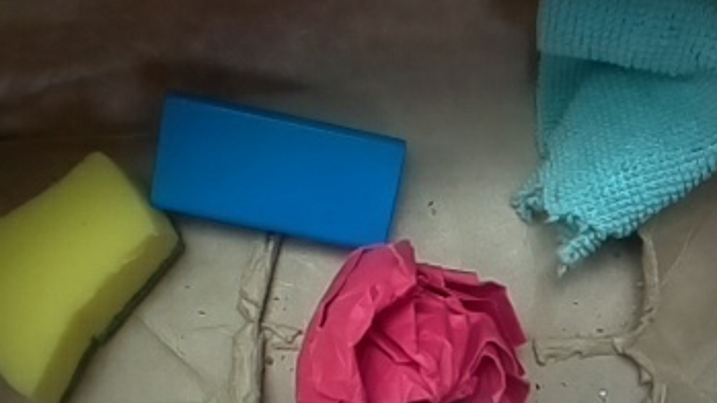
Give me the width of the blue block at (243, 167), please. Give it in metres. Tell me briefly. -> Approximately 0.028 m.
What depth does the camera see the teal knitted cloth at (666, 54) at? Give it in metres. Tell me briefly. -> Approximately 0.140 m.
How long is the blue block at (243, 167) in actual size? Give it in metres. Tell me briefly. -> 0.059 m or so.
